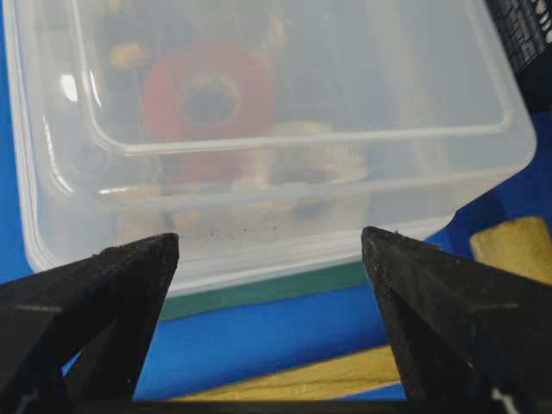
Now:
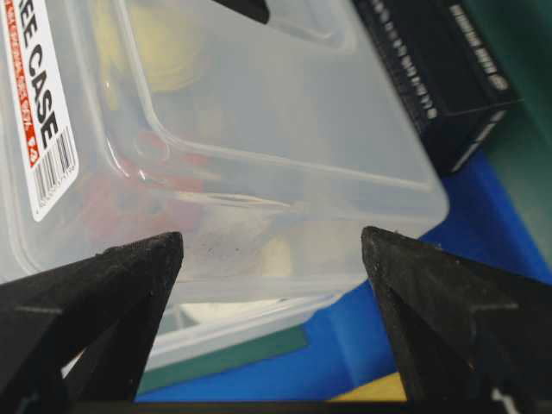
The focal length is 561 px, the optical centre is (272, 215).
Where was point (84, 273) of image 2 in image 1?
on the gripper
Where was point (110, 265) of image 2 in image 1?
on the gripper
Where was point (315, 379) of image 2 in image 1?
[374, 317]
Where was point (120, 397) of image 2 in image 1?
on the gripper
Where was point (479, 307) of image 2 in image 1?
on the gripper
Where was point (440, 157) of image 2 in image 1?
[543, 89]
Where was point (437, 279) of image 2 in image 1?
on the gripper
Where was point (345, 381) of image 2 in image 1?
hidden
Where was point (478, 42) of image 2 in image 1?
out of view
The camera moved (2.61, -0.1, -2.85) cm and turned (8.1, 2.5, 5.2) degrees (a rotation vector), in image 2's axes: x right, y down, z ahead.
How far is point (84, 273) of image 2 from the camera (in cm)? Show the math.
In image 1: it moves with the camera, so can't triangulate
Depth by eye ≈ 10.7 cm
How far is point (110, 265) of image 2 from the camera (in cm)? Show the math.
In image 1: it moves with the camera, so can't triangulate
Depth by eye ≈ 11.3 cm
